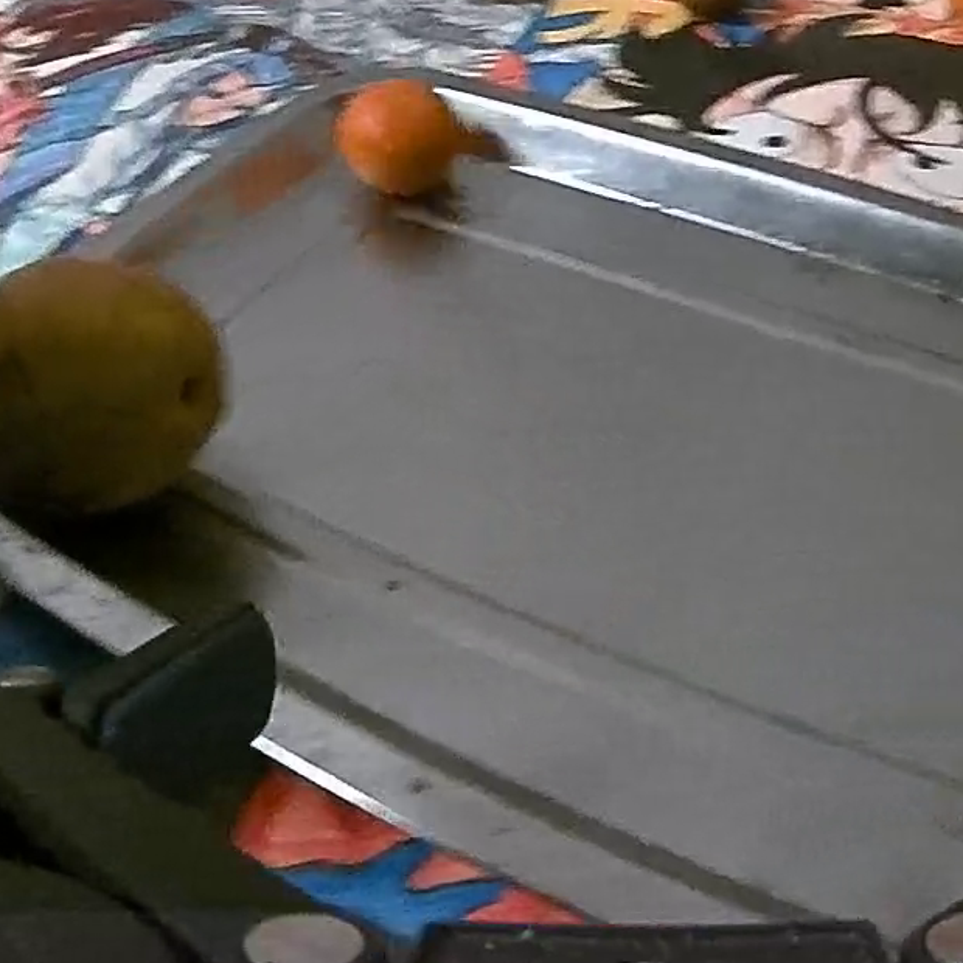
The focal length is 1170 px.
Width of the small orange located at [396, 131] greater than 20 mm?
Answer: Yes
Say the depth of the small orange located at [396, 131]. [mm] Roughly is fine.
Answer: Around 310 mm
